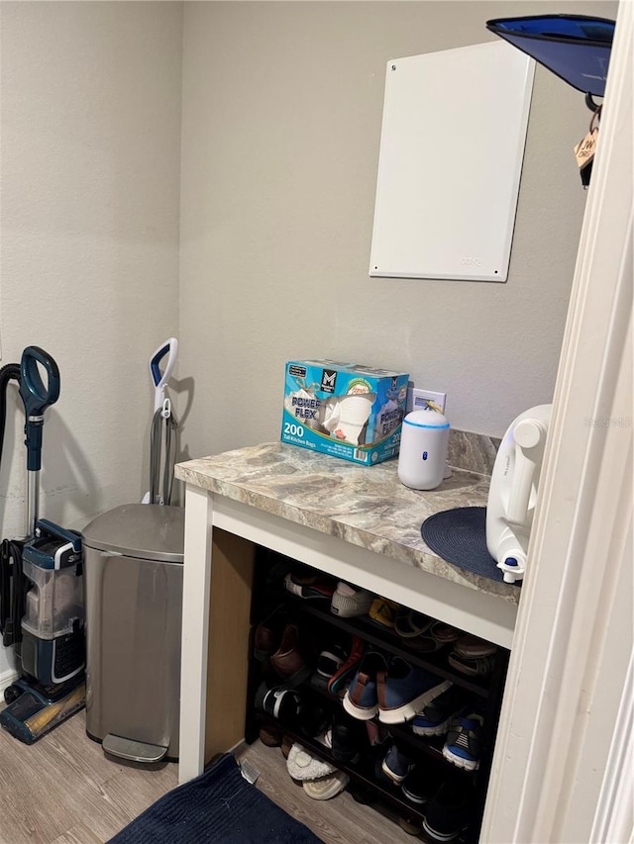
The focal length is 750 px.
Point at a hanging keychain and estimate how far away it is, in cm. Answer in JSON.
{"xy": [587, 150], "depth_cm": 126.0}
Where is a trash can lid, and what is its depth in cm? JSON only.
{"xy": [140, 531], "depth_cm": 208.6}
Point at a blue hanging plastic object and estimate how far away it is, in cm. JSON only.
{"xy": [564, 46], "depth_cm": 121.7}
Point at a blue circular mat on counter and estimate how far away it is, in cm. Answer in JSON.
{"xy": [462, 539], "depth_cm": 150.7}
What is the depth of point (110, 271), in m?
2.336
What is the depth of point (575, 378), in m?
0.988
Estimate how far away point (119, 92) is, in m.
2.248
